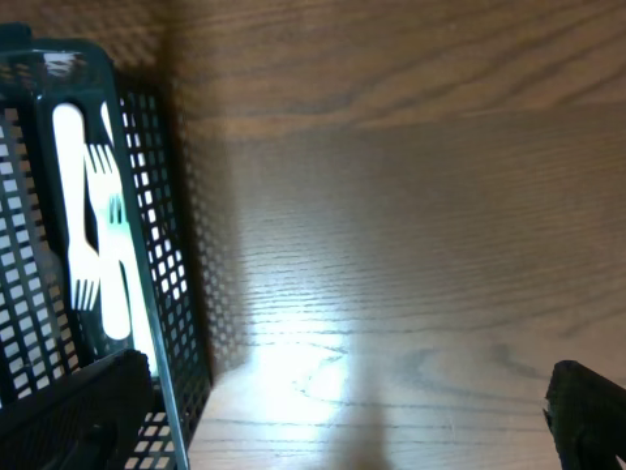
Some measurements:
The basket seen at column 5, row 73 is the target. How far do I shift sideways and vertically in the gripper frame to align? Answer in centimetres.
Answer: 20.7 cm to the left / 5.3 cm up.
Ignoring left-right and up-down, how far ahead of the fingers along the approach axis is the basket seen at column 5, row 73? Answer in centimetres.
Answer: ~19.8 cm.
